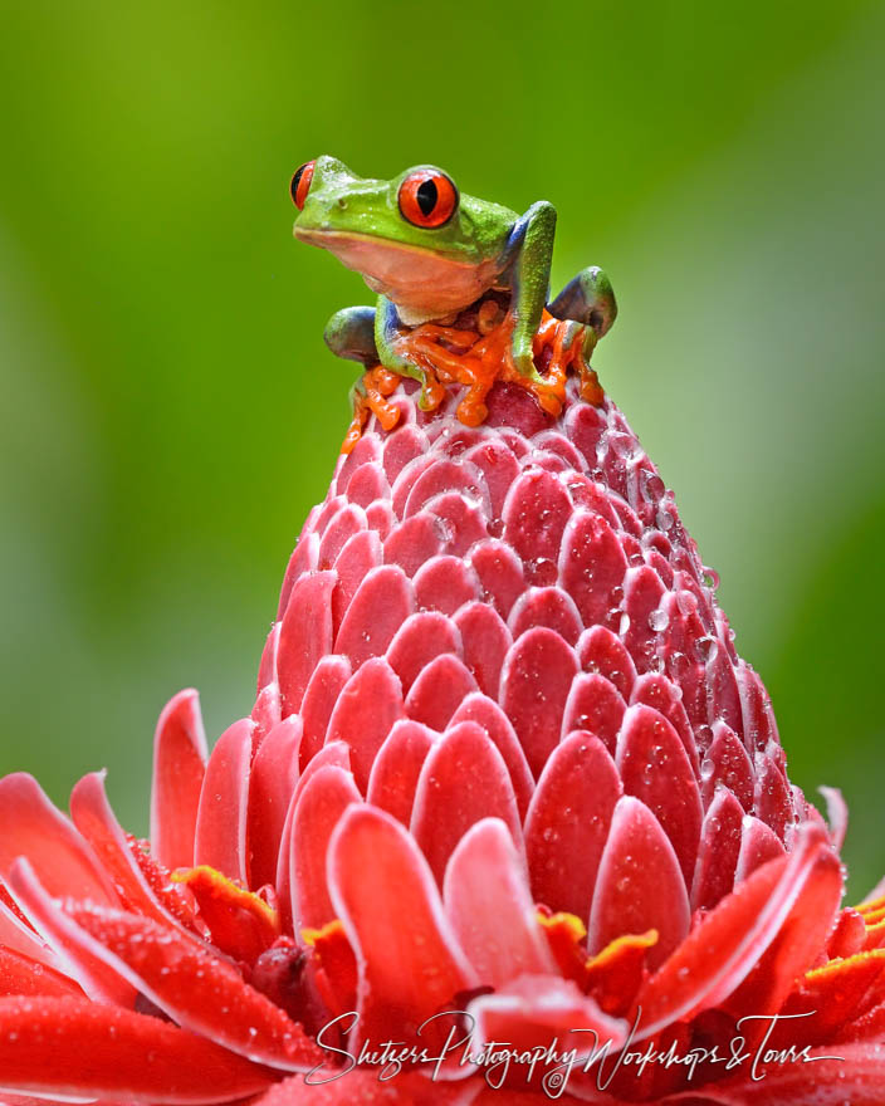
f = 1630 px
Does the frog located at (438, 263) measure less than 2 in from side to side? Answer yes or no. Yes
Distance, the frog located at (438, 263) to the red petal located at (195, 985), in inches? 3.8
